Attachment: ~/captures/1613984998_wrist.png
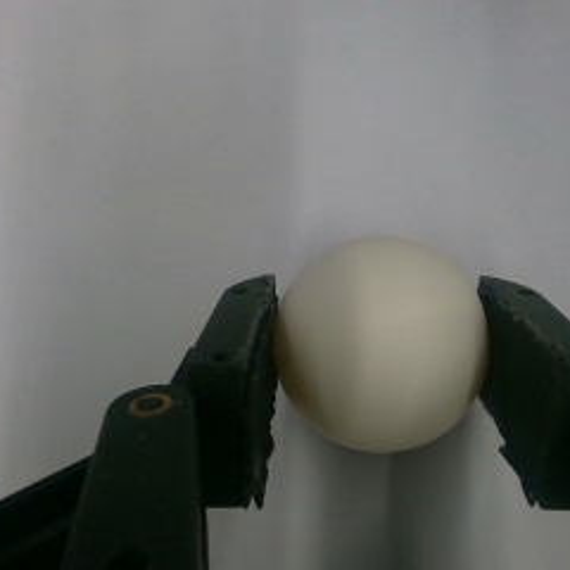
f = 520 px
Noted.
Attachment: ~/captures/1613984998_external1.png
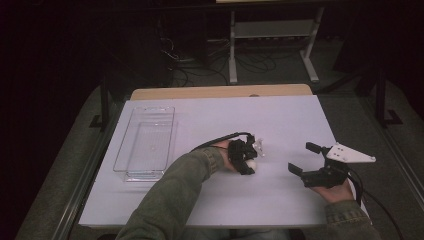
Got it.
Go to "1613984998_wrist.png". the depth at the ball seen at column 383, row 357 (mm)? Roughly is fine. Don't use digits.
Seventy-four millimetres
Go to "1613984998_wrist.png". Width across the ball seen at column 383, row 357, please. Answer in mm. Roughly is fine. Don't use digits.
Thirty-three millimetres
